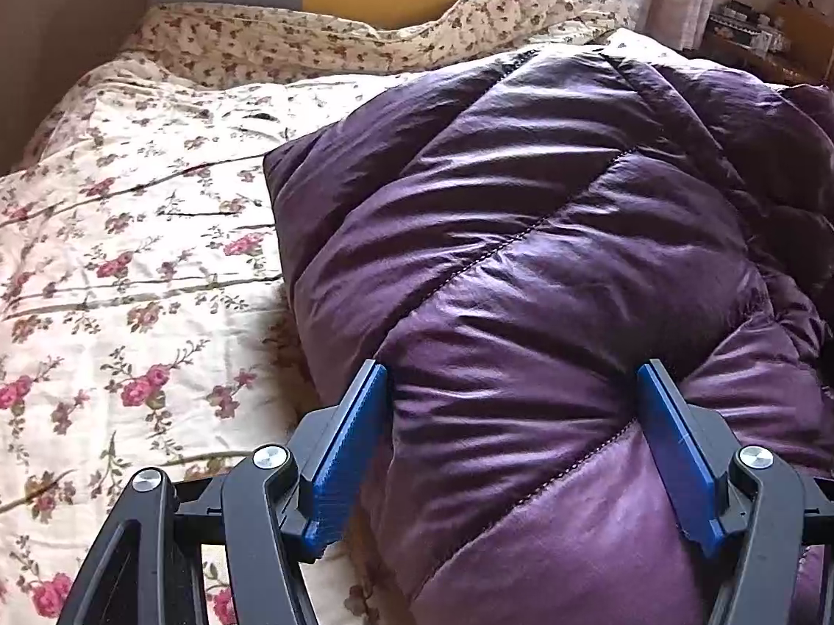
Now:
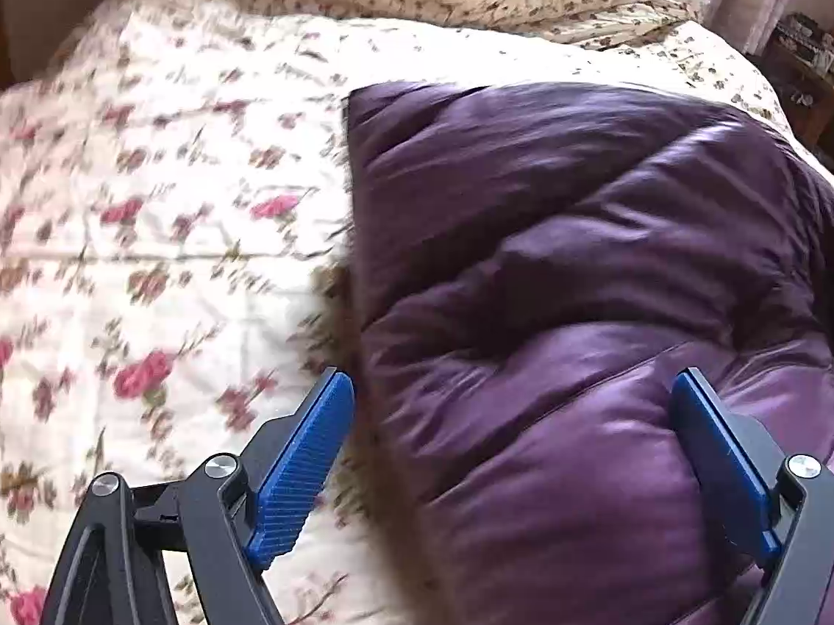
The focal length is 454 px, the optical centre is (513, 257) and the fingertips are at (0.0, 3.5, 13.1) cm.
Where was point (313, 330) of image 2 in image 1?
[280, 333]
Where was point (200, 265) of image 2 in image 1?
[186, 296]
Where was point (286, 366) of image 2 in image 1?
[261, 363]
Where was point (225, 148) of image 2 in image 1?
[196, 203]
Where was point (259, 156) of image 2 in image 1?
[226, 206]
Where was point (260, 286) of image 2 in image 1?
[236, 305]
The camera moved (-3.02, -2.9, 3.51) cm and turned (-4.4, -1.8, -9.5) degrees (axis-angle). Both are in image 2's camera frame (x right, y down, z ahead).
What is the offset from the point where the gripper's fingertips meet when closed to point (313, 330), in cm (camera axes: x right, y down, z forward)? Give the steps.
Same point in image 1: (280, 333)
Lens distortion: large, but it mostly cancels out here
Without the rotation = (280, 333) rotated by (4.4, 1.8, 9.5) degrees = (293, 260)
Disparity in y = 260 - 330 = -70 px
Pixels from centre = 260 - 257 = 3 px
Depth = (focal length * move down - pixels from centre * move ahead) / disparity = (454 * (-2.9) - 3 * 3.51) / (-70) = (-1316.6 - 10.53) / (-70) = -1327.13 / (-70) = 19.0 cm
Right of the camera ~ -9.1 cm
Down from the camera ~ 3.3 cm
Offset = (right, down, depth) - fingertips = (-9.1, 3.3, 19.0) - (0.0, 3.5, 13.1) = (-9.1, -0.2, 5.9) cm
Between the fingers? no
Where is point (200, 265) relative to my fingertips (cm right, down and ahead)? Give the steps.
Same point in image 1: (186, 296)
Lens distortion: too large to triangulate
Depth by eye ~ 18.4 cm
Right of the camera ~ -15.3 cm
Down from the camera ~ 0.4 cm
Offset = (right, down, depth) - fingertips = (-15.3, 0.4, 18.4) - (0.0, 3.5, 13.1) = (-15.3, -3.1, 5.3) cm
Between the fingers? no
